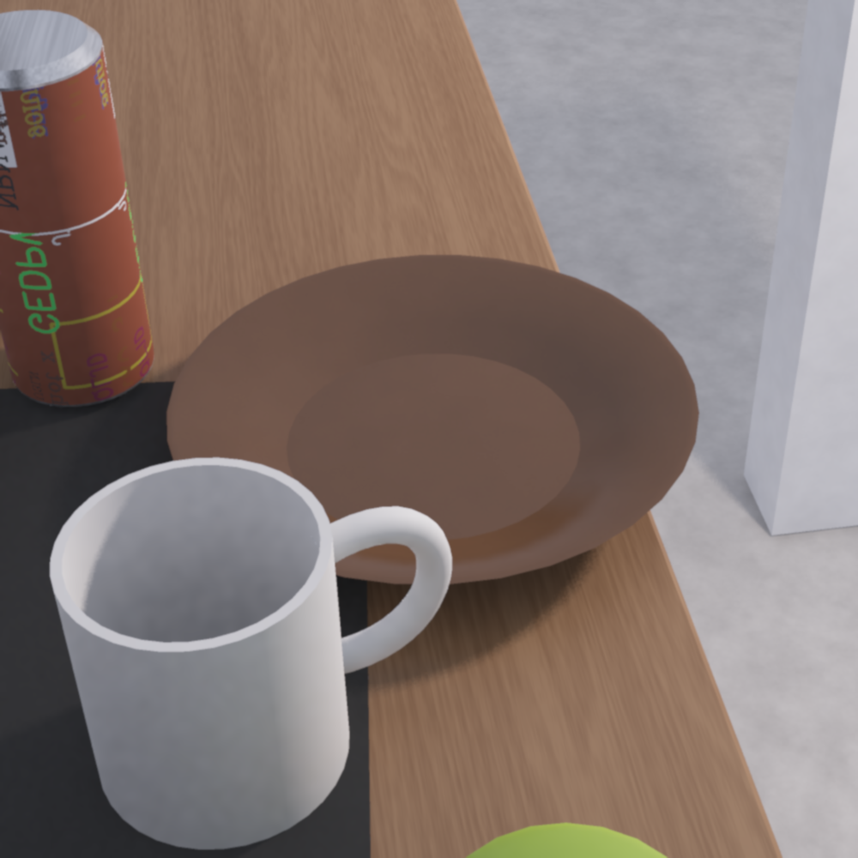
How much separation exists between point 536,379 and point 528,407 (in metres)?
0.017

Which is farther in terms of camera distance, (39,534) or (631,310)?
(631,310)

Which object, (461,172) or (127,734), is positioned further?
(461,172)

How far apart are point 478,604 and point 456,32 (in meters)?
0.415

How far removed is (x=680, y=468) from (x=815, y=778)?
3.748ft

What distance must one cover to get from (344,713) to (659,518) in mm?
1451

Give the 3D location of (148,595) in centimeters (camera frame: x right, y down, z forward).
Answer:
(-8.0, 4.8, 44.3)

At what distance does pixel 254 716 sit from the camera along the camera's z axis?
389 millimetres

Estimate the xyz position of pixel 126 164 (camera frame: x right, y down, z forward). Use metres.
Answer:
(-0.138, -0.121, 0.710)

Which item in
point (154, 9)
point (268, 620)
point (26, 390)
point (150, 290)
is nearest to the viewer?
point (268, 620)

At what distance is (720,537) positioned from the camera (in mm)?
1823

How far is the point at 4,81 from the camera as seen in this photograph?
0.484 meters

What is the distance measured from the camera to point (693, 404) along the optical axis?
525 mm

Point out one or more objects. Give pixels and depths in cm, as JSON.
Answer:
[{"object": "mug", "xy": [244, 693], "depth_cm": 38.3}, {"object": "can", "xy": [65, 220], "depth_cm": 51.6}]

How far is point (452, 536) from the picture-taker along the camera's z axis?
505 millimetres

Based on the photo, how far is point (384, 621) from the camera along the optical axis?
1.466 feet

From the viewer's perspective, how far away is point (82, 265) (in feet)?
1.736

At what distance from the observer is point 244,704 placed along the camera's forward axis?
0.385 meters
